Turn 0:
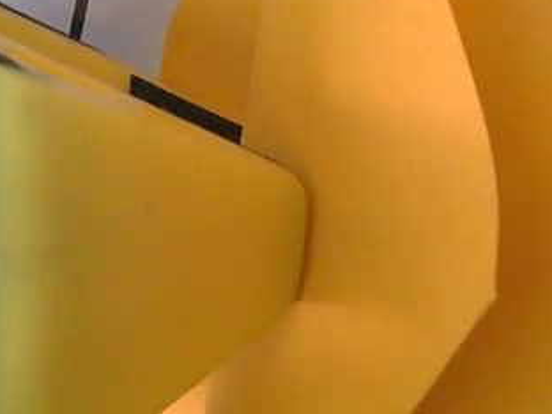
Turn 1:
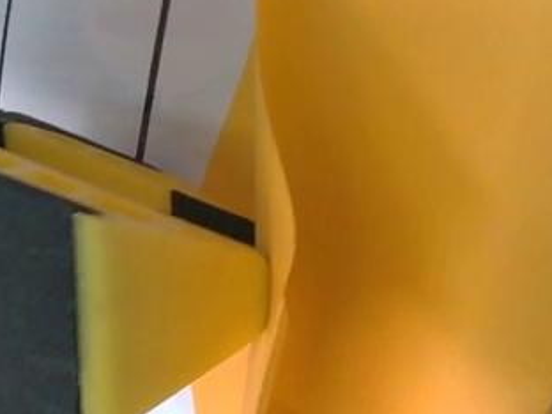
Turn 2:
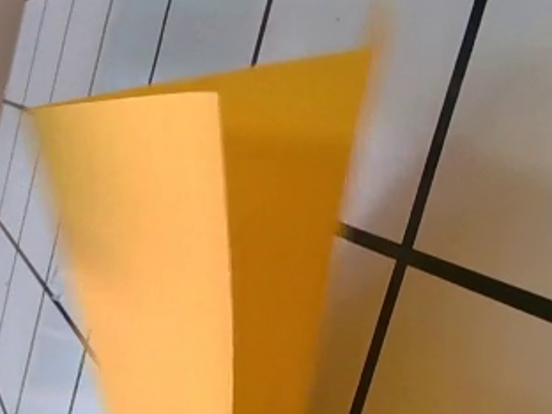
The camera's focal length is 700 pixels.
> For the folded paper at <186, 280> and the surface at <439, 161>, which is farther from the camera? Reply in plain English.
Seen from the camera, of the folded paper at <186, 280> and the surface at <439, 161> the further one is the surface at <439, 161>.
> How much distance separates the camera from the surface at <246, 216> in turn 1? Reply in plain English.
From the look of it, the surface at <246, 216> in turn 1 is 15.8 centimetres from the camera.
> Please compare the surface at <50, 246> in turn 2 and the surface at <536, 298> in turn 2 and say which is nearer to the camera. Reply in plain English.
Weighing the surface at <50, 246> in turn 2 against the surface at <536, 298> in turn 2 for camera distance, the nearer is the surface at <536, 298> in turn 2.
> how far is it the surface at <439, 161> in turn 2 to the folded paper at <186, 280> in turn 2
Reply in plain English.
A string stretched from the surface at <439, 161> in turn 2 to the folded paper at <186, 280> in turn 2 would measure 7.2 centimetres.
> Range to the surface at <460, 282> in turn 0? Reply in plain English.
The depth of the surface at <460, 282> in turn 0 is 6.3 centimetres.
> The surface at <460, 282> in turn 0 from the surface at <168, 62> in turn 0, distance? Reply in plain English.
Between the surface at <460, 282> in turn 0 and the surface at <168, 62> in turn 0, the distance is 6.9 centimetres.
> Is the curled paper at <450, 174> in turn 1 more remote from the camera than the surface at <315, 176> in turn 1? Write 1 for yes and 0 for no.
0
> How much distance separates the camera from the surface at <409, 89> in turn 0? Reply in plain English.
The scene depth at the surface at <409, 89> in turn 0 is 6.7 centimetres.
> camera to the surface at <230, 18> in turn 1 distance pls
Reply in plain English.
Along the camera's viewing axis, the surface at <230, 18> in turn 1 is 16.6 centimetres out.
